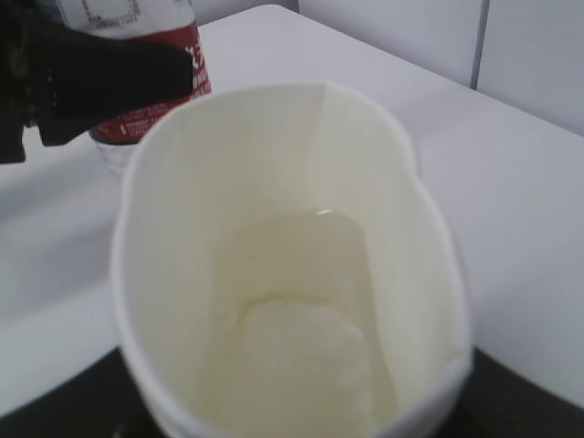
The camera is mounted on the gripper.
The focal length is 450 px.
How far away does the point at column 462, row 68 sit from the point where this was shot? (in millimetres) 440 millimetres
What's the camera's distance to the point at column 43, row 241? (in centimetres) 36.9 centimetres
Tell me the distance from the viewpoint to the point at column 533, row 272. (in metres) 0.270 metres
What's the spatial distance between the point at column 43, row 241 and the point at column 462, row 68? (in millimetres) 409 millimetres
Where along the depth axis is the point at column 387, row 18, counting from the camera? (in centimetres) 50.4 centimetres
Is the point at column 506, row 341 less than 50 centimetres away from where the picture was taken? yes
